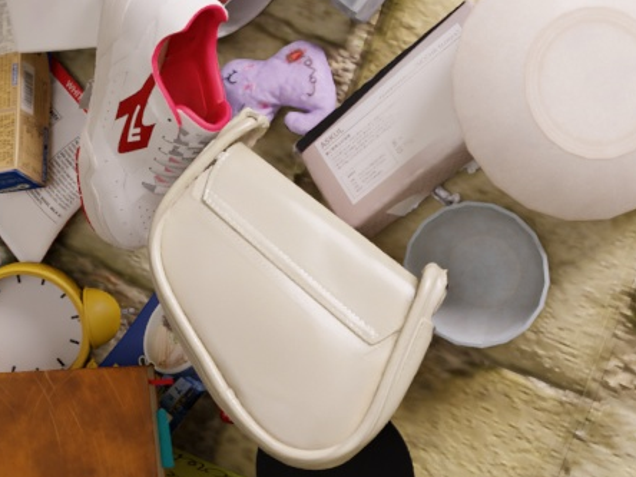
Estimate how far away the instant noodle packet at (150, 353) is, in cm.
105.0
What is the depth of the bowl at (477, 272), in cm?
97.6
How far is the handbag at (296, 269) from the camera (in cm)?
96.7
